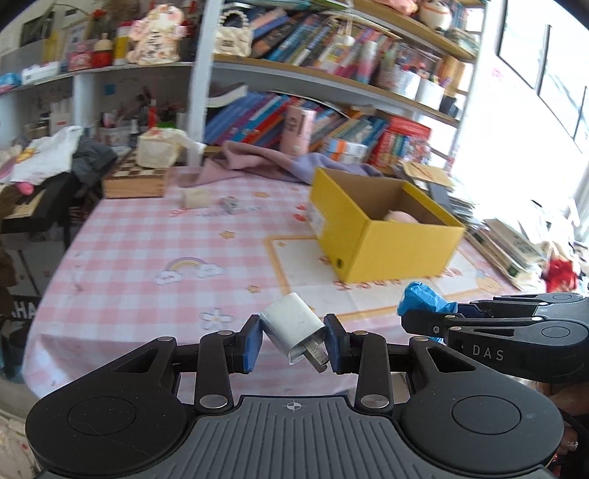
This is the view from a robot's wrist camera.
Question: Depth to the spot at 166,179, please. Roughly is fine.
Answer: 0.57 m

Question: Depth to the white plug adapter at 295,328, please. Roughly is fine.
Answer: 0.13 m

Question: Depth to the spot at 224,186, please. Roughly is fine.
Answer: 0.66 m

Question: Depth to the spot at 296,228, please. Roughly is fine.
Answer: 0.56 m

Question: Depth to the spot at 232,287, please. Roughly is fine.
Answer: 0.39 m

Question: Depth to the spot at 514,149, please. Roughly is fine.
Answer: 1.38 m

